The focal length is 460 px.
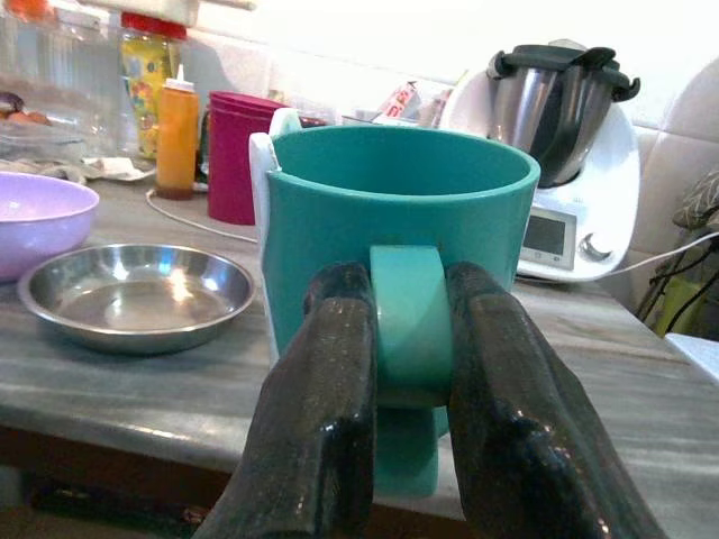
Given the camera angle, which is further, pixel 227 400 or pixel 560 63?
pixel 560 63

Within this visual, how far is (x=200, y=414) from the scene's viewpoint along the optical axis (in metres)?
0.271

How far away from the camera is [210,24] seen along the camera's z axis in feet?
2.783

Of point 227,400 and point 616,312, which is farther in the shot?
point 616,312

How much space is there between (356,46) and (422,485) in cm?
88.6

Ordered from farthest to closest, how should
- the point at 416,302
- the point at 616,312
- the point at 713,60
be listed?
the point at 713,60, the point at 616,312, the point at 416,302

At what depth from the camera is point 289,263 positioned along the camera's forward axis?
114mm

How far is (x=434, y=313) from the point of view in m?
0.080

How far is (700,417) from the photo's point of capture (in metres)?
0.379

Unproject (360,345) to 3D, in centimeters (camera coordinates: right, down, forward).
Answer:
(0.0, 1.2, 6.6)

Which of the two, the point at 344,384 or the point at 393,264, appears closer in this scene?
the point at 344,384

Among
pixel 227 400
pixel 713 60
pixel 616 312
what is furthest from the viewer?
pixel 713 60

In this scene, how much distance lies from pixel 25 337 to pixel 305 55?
72.3 centimetres

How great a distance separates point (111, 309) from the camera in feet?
1.145

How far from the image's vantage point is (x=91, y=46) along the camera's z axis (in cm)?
81.2

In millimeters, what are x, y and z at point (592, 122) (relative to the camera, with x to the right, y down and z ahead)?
(324, -196, 624)

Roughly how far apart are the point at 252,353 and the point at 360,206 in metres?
0.269

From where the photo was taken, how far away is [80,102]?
80.7 cm

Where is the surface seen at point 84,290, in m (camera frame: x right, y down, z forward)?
(-0.216, 0.020, 0.359)

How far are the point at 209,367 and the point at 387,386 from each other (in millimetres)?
266

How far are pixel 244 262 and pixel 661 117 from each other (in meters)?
0.844

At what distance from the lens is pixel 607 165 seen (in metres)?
0.682
